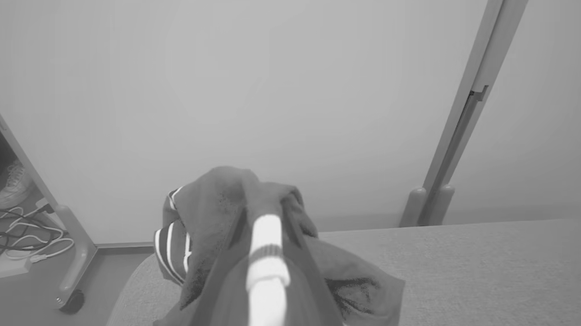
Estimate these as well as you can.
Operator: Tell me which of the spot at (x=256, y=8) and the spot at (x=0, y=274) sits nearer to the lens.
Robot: The spot at (x=256, y=8).
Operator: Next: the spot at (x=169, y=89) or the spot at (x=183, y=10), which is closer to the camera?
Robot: The spot at (x=183, y=10).
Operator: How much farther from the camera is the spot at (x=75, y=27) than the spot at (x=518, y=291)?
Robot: 6.7 centimeters.
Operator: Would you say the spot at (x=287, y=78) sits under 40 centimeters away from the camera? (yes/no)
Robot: No.
